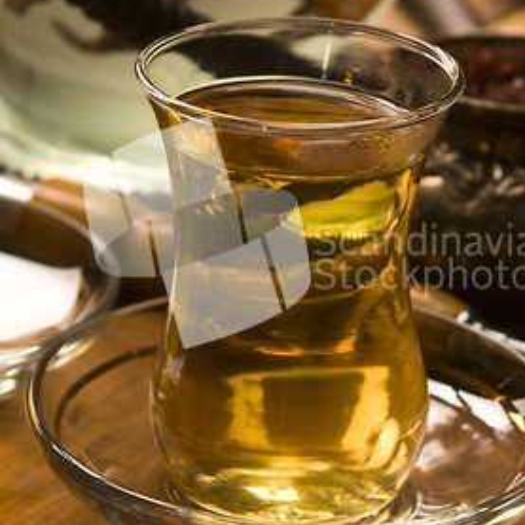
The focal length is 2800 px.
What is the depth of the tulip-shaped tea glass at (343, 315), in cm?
51.5
